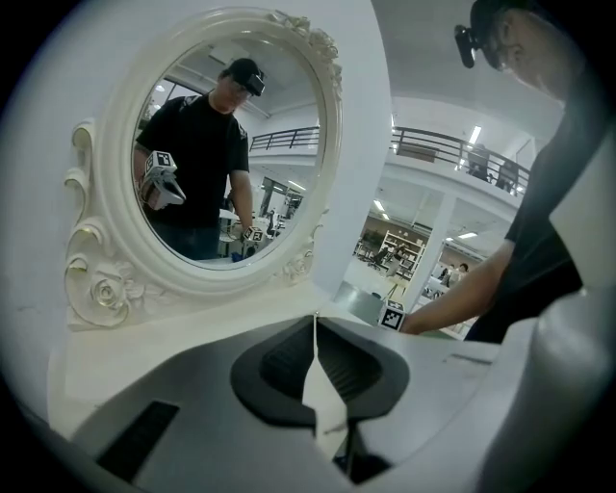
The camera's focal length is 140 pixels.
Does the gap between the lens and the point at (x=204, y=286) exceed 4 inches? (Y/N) Y.
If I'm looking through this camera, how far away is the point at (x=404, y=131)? Roughly 92.8 inches.
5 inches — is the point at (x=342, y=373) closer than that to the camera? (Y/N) Y.
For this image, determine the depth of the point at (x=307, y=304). Roughly 19.1 inches.
